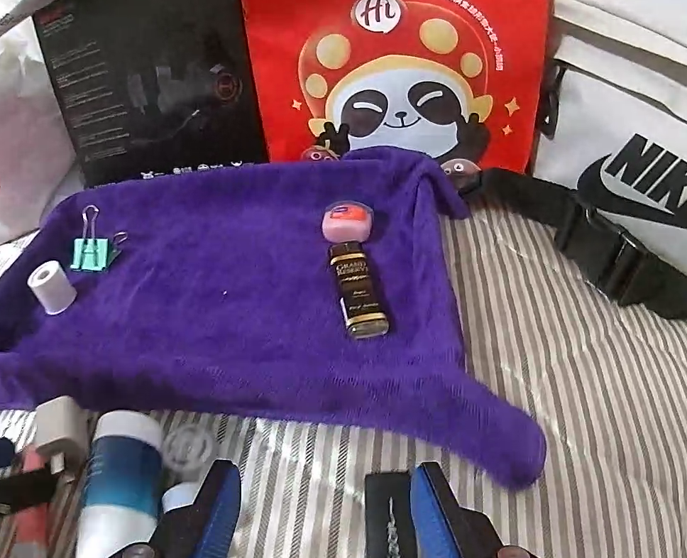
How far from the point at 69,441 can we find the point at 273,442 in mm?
108

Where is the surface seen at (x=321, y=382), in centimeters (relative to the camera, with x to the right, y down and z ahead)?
(-0.9, 4.4, 18.3)

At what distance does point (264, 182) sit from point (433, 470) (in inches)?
11.34

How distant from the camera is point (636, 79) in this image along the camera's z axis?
241mm

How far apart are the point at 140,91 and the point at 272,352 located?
0.285 metres

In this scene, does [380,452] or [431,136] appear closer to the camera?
[380,452]

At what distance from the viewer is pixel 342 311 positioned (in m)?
0.257

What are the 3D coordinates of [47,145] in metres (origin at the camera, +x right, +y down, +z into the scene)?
(-0.303, -0.156, 0.367)

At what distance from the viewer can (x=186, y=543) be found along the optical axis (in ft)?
0.231

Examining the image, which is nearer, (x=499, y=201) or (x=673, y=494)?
(x=673, y=494)

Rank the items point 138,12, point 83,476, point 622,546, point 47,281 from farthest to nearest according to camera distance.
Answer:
1. point 138,12
2. point 47,281
3. point 83,476
4. point 622,546

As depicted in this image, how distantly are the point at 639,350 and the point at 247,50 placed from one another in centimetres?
36.3

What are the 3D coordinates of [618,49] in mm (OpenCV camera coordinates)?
(199, -180, 243)

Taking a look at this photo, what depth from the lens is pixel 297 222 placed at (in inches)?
13.10

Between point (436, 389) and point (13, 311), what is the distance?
1.015 feet

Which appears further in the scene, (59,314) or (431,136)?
(431,136)

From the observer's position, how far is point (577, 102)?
0.944ft

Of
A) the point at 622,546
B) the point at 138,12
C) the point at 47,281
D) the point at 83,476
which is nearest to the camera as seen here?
the point at 622,546

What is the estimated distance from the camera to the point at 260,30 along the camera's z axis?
30.0 centimetres

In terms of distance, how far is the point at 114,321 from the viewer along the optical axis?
26.8 centimetres

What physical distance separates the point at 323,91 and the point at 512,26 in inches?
6.18

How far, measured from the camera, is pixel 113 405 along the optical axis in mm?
211

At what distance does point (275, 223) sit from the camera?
13.18 inches
